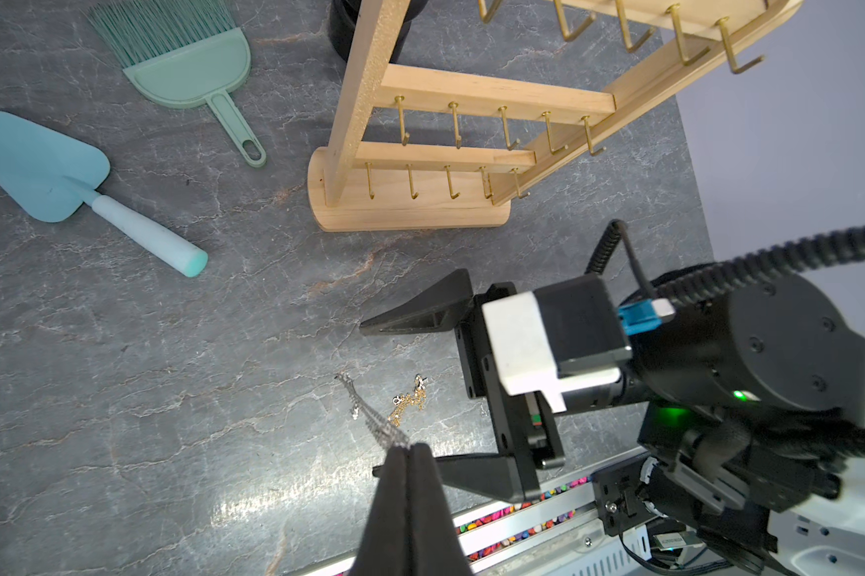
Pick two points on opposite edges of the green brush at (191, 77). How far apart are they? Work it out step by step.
Real size ≈ 11.4 cm
Edges: (155, 102), (247, 40)
Apparent size = √((247 − 155)² + (102 − 40)²) = 111 px
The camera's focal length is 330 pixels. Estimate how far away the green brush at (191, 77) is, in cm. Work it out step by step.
Distance from the camera = focal length × real size ÷ apparent size = 330 × 11.4 ÷ 111 = 33.9 cm
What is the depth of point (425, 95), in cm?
21.9
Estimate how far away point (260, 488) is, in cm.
31.0
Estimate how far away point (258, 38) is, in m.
0.375
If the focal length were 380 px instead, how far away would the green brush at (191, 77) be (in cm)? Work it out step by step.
Distance from the camera = focal length × real size ÷ apparent size = 380 × 11.4 ÷ 111 = 39.0 cm
